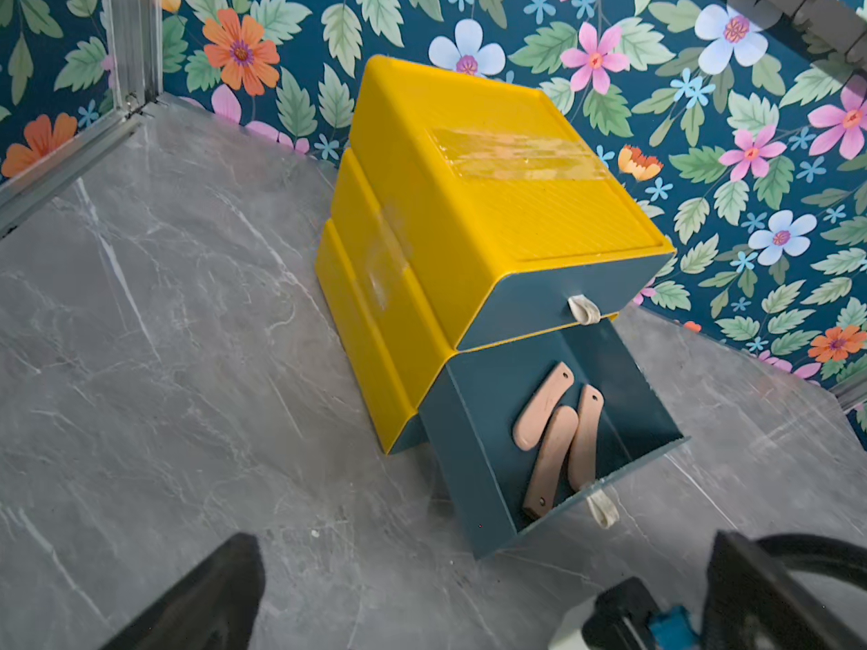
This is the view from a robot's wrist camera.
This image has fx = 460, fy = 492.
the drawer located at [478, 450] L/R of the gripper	left
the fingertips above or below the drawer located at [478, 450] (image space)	below
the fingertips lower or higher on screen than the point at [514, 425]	lower
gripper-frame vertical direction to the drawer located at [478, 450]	down
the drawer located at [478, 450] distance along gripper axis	6 in
